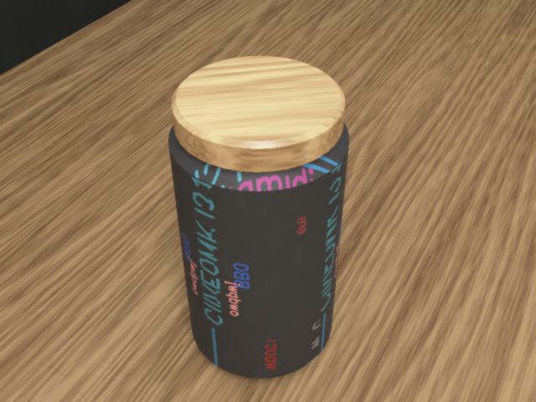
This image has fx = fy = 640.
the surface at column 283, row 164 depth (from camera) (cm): 24.7
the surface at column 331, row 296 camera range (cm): 32.3
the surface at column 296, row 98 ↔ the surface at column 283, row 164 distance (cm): 3.4
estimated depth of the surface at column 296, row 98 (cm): 26.4
